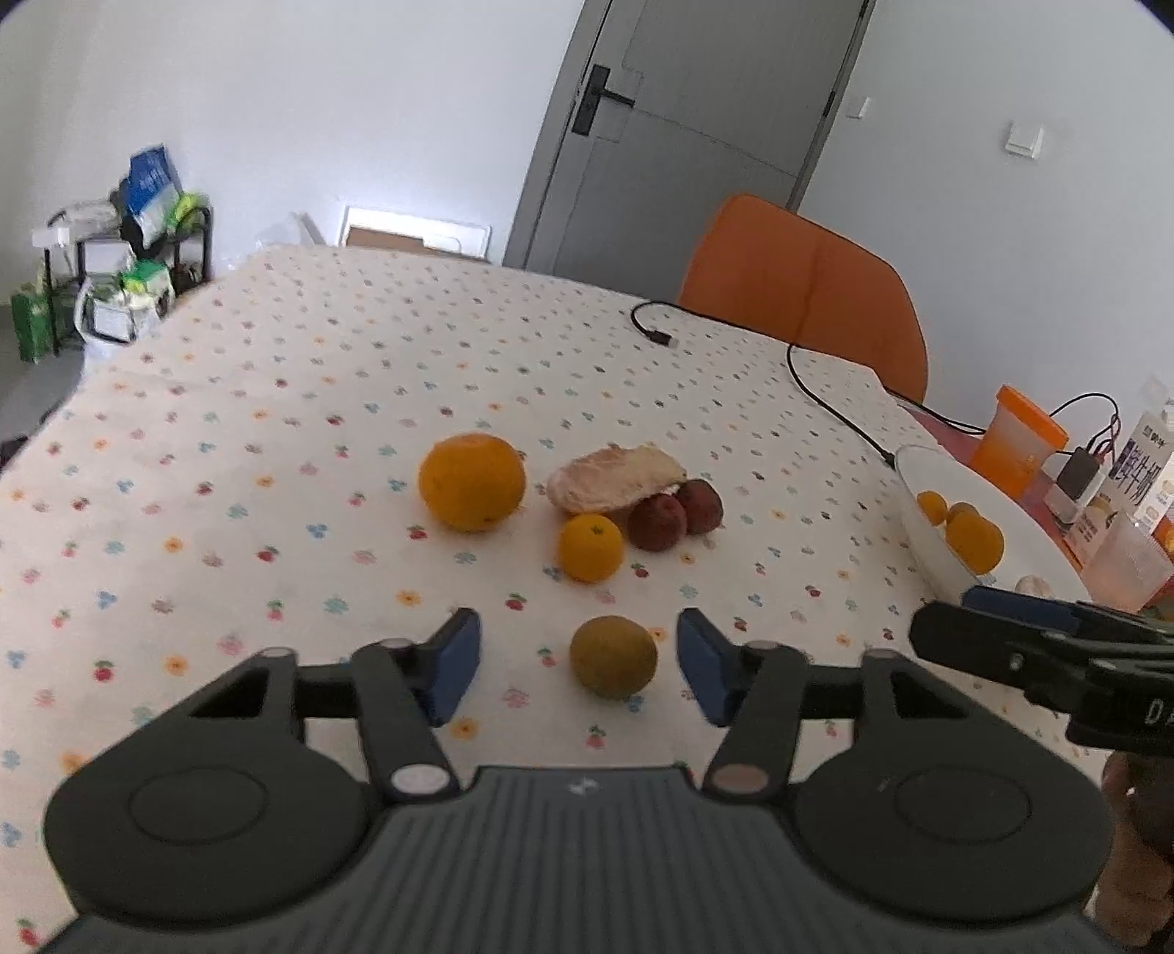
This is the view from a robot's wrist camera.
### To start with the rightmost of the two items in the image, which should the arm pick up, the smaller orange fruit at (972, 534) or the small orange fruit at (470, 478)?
the smaller orange fruit

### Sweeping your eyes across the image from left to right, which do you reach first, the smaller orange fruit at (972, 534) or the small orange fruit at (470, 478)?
the small orange fruit

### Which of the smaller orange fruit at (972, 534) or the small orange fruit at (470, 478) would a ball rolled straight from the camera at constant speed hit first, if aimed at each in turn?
the small orange fruit

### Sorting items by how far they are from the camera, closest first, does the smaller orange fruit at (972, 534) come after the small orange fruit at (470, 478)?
yes

